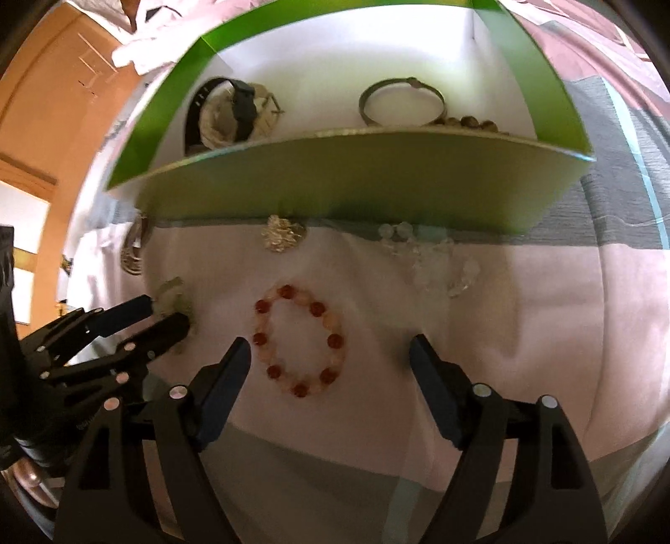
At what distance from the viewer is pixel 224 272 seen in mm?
162

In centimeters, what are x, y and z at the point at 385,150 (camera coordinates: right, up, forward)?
(1.6, 3.7, 7.1)

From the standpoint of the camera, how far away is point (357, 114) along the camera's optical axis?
151mm

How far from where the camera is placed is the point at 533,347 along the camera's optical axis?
94 millimetres

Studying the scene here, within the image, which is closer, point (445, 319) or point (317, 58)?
point (445, 319)

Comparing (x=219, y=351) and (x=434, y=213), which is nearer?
(x=434, y=213)

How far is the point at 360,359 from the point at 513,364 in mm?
78

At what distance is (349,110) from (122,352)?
0.207 metres

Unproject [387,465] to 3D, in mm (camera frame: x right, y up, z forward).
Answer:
(29, -101, 104)

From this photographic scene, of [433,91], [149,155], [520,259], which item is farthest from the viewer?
[149,155]

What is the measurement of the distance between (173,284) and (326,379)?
135 mm

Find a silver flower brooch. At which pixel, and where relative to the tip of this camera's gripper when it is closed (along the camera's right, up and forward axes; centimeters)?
(283, 234), offset (-2.8, 5.8, 1.2)

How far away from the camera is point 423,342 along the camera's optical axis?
0.102 meters

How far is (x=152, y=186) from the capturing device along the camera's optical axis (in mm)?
118

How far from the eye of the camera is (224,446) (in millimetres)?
136

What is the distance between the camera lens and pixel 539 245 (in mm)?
101

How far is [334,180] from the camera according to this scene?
0.097 metres

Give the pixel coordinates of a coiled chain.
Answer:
(134, 247)

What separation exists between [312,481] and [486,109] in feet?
0.836

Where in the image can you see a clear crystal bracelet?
(431,260)

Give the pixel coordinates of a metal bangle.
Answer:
[402, 103]
